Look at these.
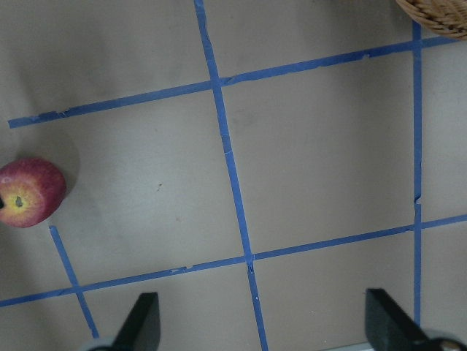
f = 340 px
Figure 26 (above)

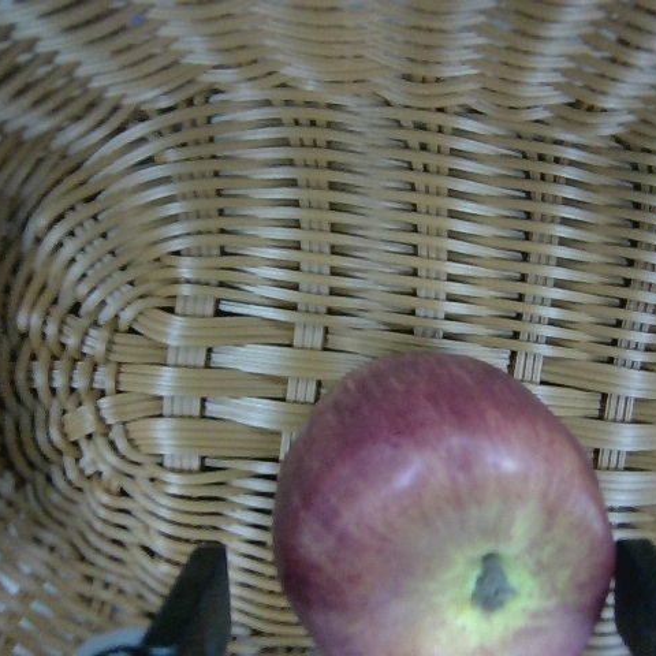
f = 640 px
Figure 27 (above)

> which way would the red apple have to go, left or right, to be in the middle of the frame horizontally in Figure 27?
left
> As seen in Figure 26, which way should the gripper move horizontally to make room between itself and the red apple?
right
